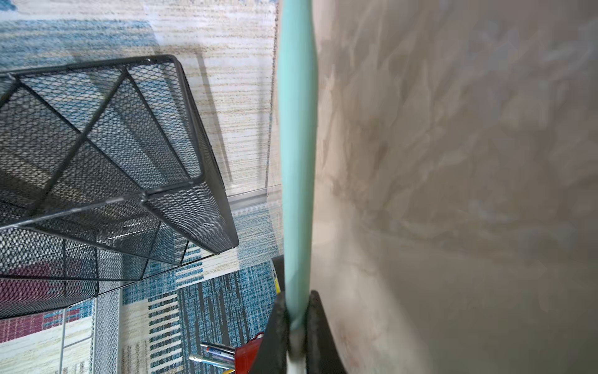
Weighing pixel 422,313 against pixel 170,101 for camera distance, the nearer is pixel 422,313.
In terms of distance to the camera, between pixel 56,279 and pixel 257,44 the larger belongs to pixel 56,279.
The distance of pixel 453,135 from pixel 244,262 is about 22 inches.
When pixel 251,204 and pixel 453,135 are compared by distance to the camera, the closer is pixel 453,135.
